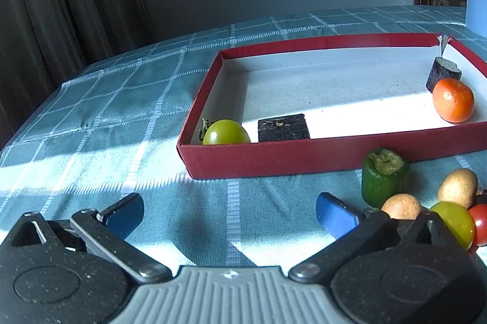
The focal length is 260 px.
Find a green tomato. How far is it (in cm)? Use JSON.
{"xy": [224, 131], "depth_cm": 18.0}
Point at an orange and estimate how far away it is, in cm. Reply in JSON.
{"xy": [453, 98], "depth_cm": 16.1}
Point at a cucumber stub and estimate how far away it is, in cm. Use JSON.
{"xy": [385, 169], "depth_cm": 13.2}
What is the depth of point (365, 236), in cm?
7.3
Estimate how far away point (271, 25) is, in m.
0.508
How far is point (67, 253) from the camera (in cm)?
5.9
